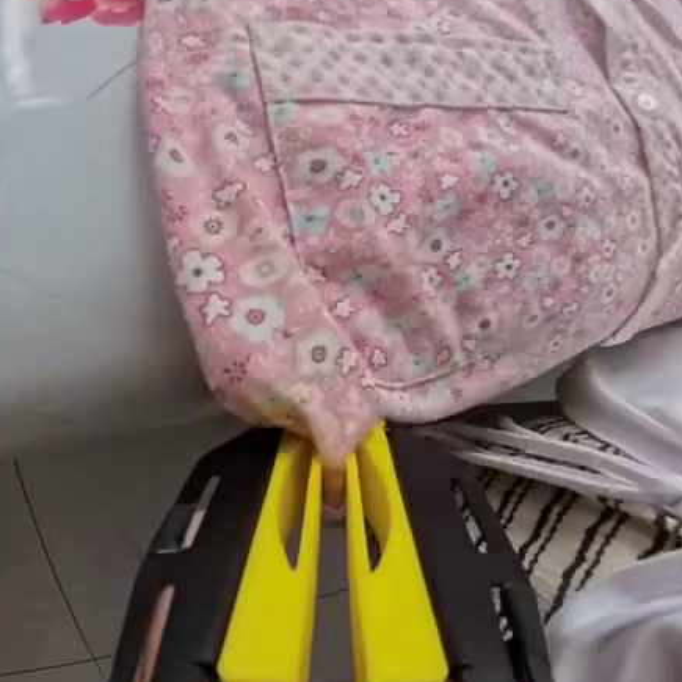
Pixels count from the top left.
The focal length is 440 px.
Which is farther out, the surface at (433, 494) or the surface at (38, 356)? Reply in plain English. Looking at the surface at (433, 494) and the surface at (38, 356), the one further back is the surface at (38, 356).
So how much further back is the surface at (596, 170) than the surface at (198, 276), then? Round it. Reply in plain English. The extra depth of the surface at (596, 170) over the surface at (198, 276) is 7 cm.
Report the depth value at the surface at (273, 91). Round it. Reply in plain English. From the lens, the surface at (273, 91) is about 13 cm away.
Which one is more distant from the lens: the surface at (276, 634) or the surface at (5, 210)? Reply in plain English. Of the surface at (276, 634) and the surface at (5, 210), the one sitting further away is the surface at (5, 210).
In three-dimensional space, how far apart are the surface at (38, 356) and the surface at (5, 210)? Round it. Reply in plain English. The actual distance between the surface at (38, 356) and the surface at (5, 210) is close to 4 cm.
